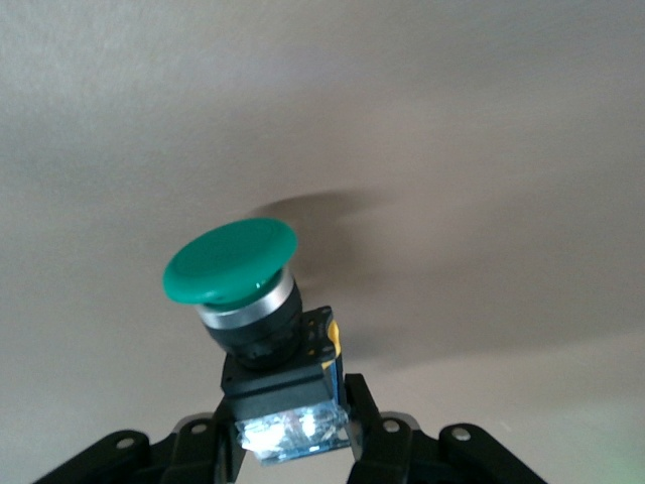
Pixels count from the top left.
<question>The length of the green-capped button seen at (227, 266) is what? (Unit: cm) No need to be exact.</question>
<answer>4 centimeters</answer>
<question>Need depth of the green-capped button seen at (227, 266) from the camera. (Unit: cm) No need to be exact.</question>
<answer>10 centimeters</answer>
